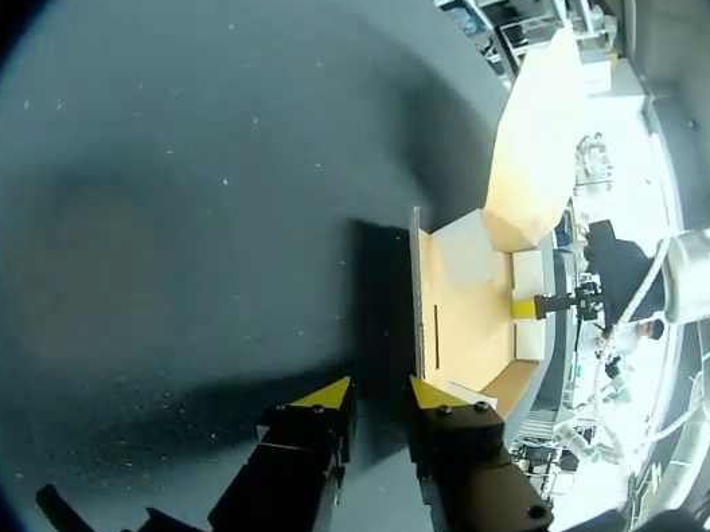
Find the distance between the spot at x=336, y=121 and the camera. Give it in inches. 5.2
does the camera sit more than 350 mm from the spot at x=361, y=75 no
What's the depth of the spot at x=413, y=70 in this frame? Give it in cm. 19.7
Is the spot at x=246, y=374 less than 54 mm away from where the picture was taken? no
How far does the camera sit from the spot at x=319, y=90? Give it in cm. 12.6
